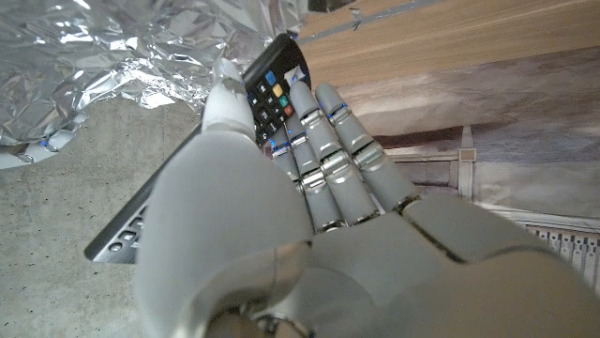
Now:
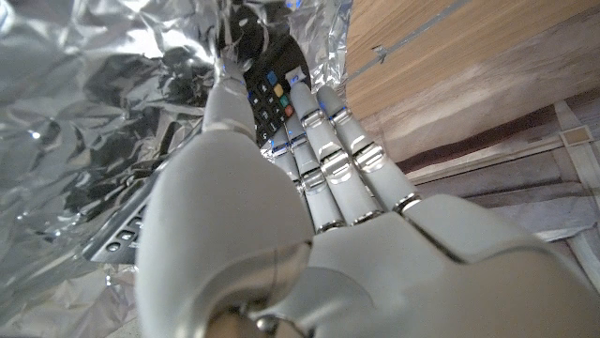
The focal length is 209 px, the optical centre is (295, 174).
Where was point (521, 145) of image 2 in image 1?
[433, 151]
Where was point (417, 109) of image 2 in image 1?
[371, 96]
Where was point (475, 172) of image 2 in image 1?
[397, 164]
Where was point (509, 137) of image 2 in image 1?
[428, 143]
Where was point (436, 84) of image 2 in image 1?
[392, 78]
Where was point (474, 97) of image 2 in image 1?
[416, 101]
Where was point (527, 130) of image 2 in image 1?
[441, 141]
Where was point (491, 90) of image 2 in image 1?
[429, 100]
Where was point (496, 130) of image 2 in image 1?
[421, 135]
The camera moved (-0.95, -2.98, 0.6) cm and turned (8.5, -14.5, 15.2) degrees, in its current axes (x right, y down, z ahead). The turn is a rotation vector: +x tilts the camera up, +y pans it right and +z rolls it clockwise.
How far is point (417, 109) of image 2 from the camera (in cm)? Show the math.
In image 1: (371, 96)
Lens distortion: small, but non-square pixels can throw off triangulation
Depth by eye ≈ 52.8 cm
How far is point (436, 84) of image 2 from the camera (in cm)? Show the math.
In image 1: (392, 78)
Lens distortion: small, but non-square pixels can throw off triangulation
Depth by eye ≈ 49.5 cm
